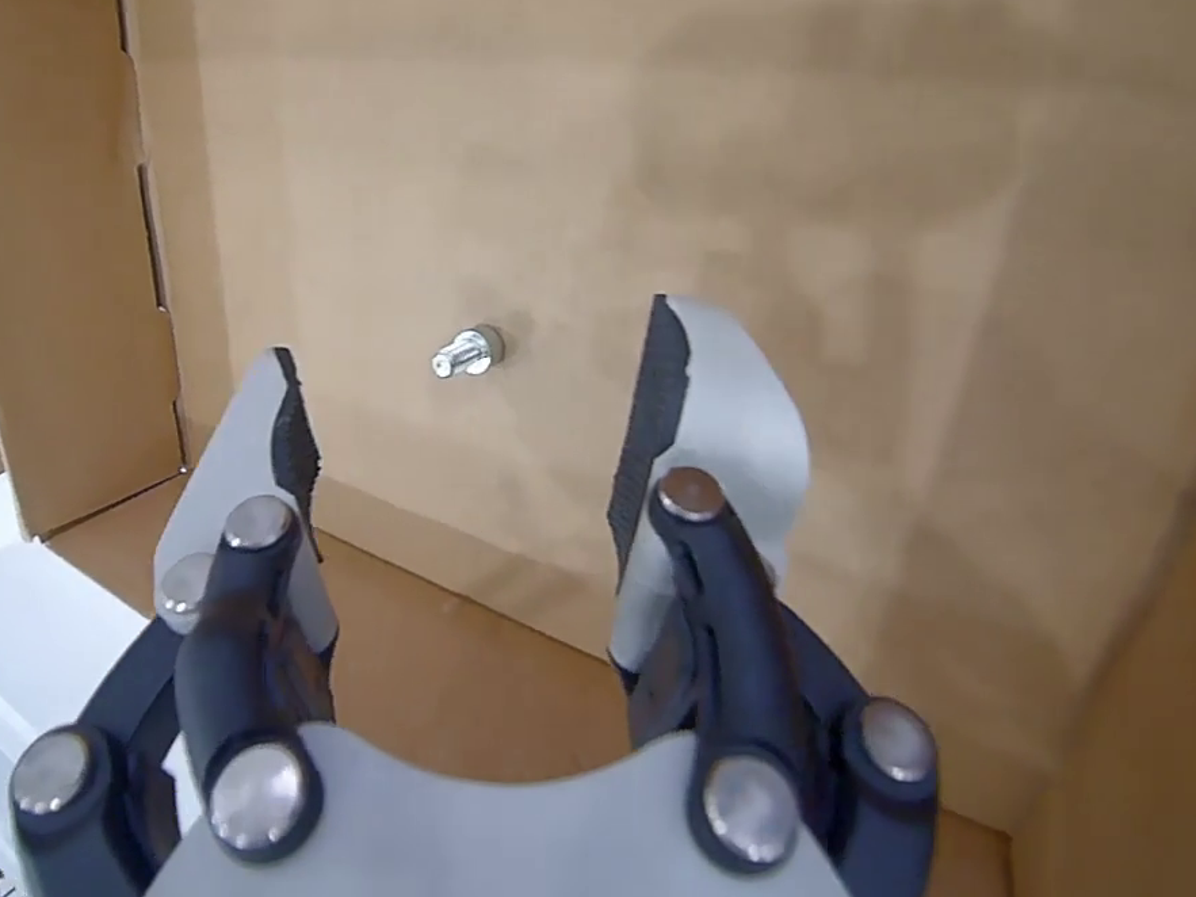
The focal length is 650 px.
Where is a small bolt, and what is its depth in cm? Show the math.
Pixel: (467, 355)
Opposite edges: (433, 372), (503, 337)
Size in the image = sqrt((503 - 433)^2 + (372 - 337)^2) = 78 px
Real size ≈ 2.1 cm
Depth = focal length * real size / size in the image = 650 * 2.1 / 78 = 17.5 cm
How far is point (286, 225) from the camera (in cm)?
21.1
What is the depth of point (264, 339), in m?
0.234
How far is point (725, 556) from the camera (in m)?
0.079
